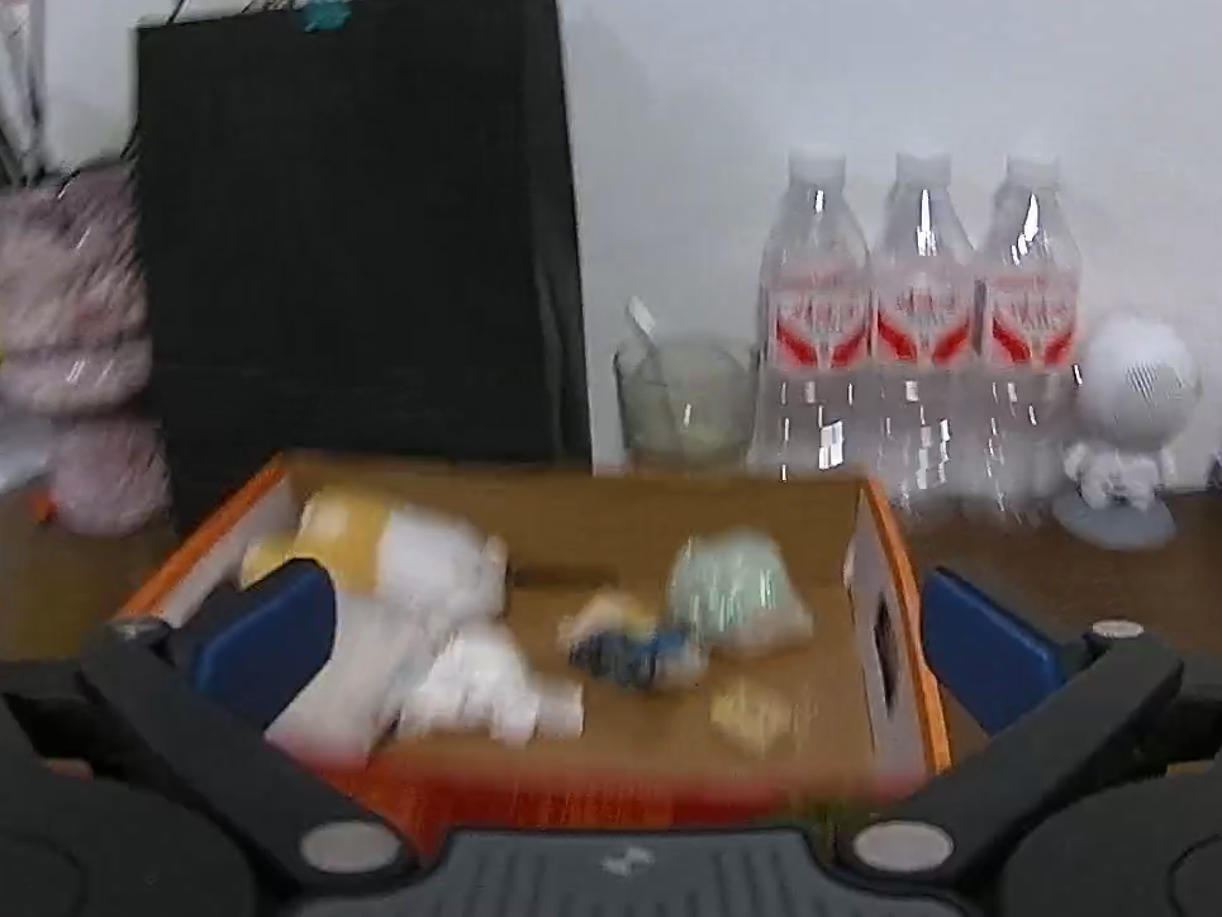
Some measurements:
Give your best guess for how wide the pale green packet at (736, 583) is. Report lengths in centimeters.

Around 6.2 cm across.

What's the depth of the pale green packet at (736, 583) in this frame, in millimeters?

It's about 429 mm away.

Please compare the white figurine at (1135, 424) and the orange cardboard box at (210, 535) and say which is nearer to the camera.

The orange cardboard box is in front.

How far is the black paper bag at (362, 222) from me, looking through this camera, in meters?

That's 0.485 m.

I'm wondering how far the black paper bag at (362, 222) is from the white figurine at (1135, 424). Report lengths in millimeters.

About 457 mm.

